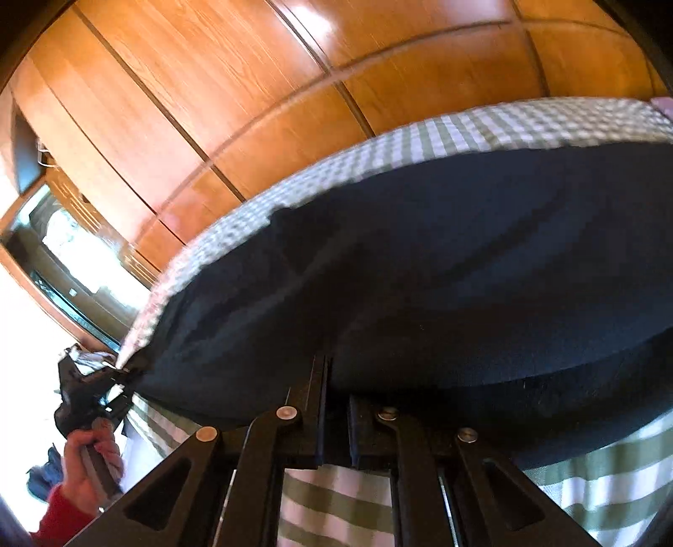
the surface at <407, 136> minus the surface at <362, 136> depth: -9.1 centimetres
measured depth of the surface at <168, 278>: 64.2 centimetres
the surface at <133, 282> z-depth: 226.8 centimetres
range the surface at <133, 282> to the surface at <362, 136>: 293.4 centimetres
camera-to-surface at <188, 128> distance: 46.4 centimetres
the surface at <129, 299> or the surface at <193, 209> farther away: the surface at <129, 299>
